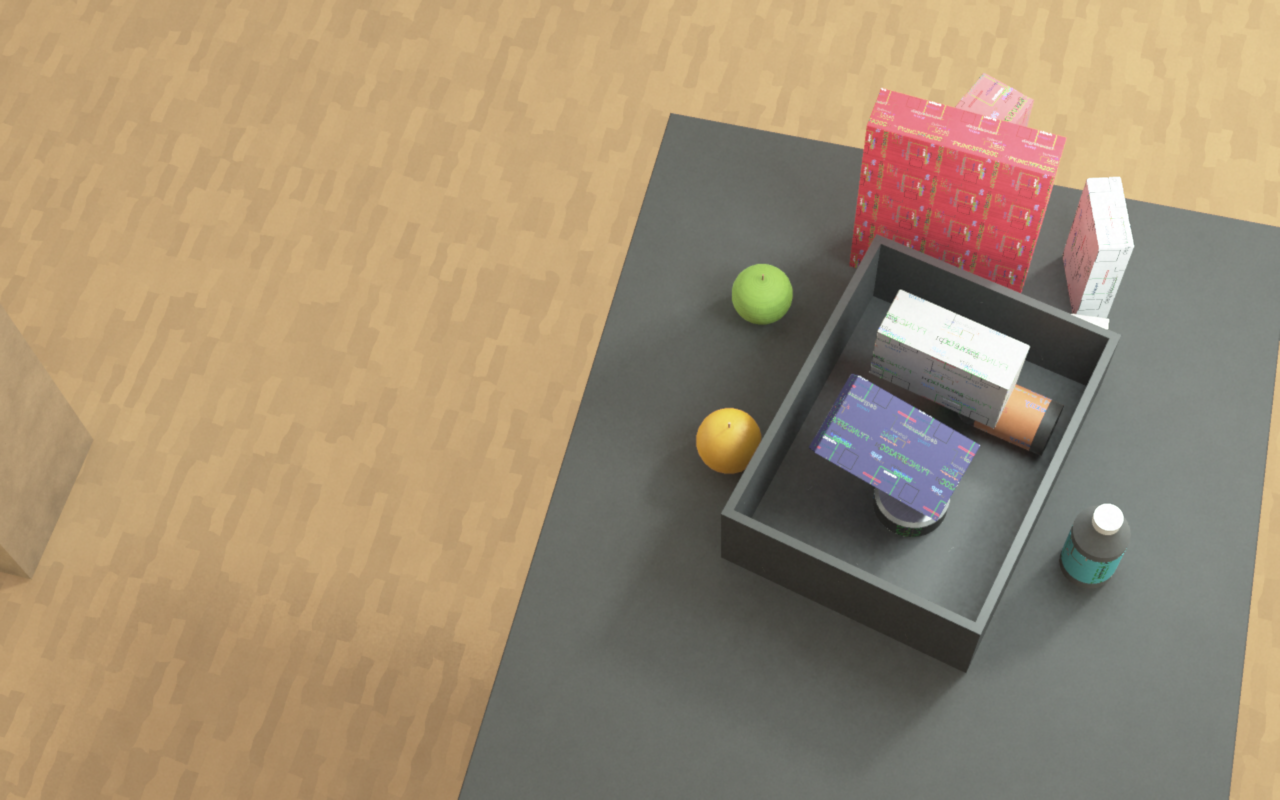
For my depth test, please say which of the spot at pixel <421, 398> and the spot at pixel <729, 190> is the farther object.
the spot at pixel <421, 398>
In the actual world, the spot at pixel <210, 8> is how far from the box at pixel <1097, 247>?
2.04 metres
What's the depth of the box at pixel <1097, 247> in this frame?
2.02 metres
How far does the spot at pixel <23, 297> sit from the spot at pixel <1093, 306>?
1.92 metres
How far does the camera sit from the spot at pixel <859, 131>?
3.25 metres
